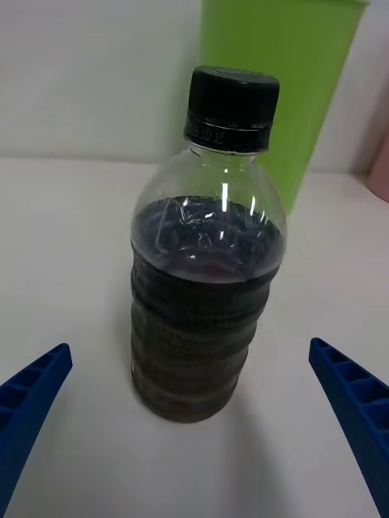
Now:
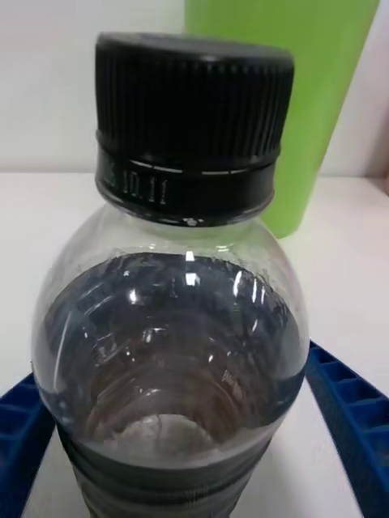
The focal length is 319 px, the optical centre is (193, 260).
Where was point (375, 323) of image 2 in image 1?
[349, 285]
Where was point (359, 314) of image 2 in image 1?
[337, 278]
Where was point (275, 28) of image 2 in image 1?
[274, 48]
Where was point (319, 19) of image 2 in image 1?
[308, 43]
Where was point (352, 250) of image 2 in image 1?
[335, 231]
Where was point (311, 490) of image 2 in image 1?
[293, 386]
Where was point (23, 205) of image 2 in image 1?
[55, 188]
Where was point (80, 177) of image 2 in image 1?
[101, 166]
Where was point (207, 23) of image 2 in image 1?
[220, 41]
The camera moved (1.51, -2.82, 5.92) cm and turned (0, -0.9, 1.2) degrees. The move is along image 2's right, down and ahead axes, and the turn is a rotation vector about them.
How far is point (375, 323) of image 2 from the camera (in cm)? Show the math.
Match in image 1: (349, 285)
Lens distortion: small
With the camera's turn undone = (349, 285) rotated by (0, 0.9, -1.2) degrees = (356, 282)
Disparity in y = 282 - 323 = -41 px
Pixels from centre = 282 - 260 = 22 px
Depth = (focal length * move down - pixels from centre * move ahead) / disparity = (319 * (-2.82) - 22 * 5.92) / (-41) = (-899.58 - 130.24) / (-41) = -1029.82 / (-41) = 25.1 cm
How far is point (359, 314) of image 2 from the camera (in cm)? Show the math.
Match in image 1: (337, 278)
Lens distortion: small
With the camera's turn undone = (337, 278) rotated by (0, 0.9, -1.2) degrees = (343, 275)
Disparity in y = 275 - 314 = -39 px
Pixels from centre = 275 - 260 = 15 px
Depth = (focal length * move down - pixels from centre * move ahead) / disparity = (319 * (-2.82) - 15 * 5.92) / (-39) = (-899.58 - 88.8) / (-39) = -988.38 / (-39) = 25.3 cm
